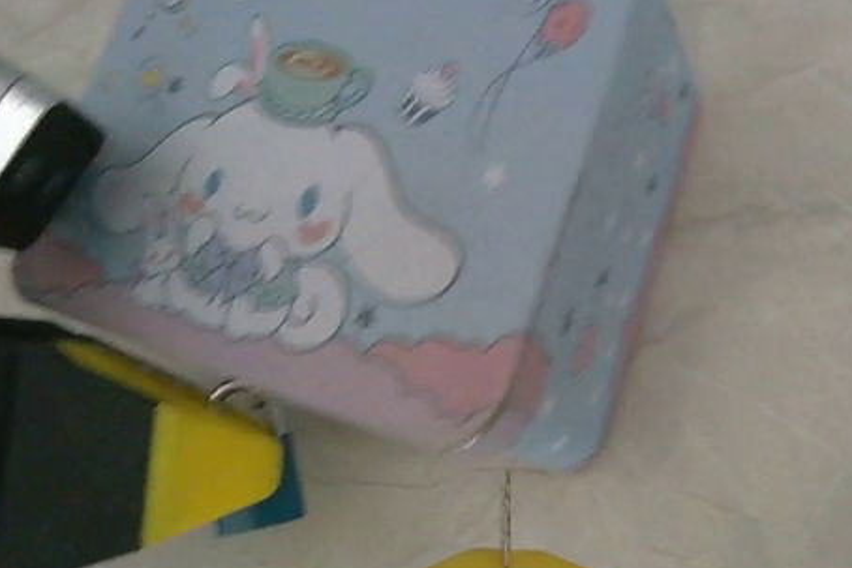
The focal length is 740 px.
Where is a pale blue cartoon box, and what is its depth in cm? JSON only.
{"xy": [376, 197], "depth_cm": 17.2}
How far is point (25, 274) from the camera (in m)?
0.221
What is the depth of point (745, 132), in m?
0.218
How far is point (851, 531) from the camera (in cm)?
18.3
